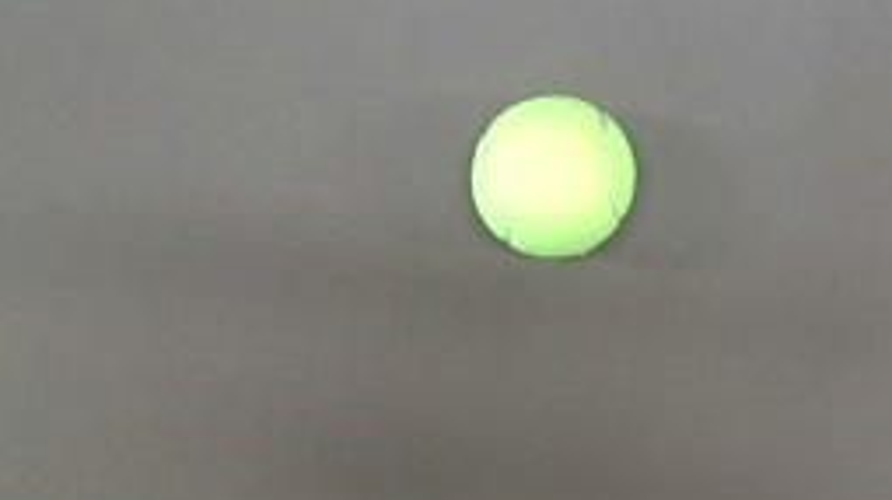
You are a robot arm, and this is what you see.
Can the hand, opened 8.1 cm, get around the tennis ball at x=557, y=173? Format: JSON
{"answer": true}

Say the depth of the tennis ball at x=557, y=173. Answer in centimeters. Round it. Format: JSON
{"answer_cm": 52}

